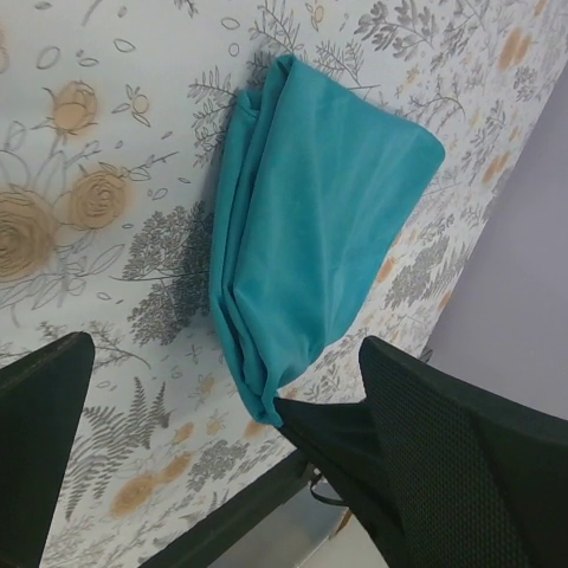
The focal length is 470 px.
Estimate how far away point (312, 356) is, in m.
0.33
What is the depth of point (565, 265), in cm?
68.3
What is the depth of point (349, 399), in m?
0.64
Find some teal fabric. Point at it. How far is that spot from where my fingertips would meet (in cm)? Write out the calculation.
Where the fingertips would meet: at (221, 344), depth ≈ 14.9 cm
Teal fabric: at (326, 174), depth ≈ 27.2 cm
Forward = object depth - fingertip depth = 27.2 - 14.9 = 12.3 cm
Right of the fingertips ≈ 6.0 cm
Down from the fingertips ≈ -8.5 cm
Distance = √(forward² + right² + down²) = √(12.3² + 6.0² + (-8.5)²) = 16.1 cm
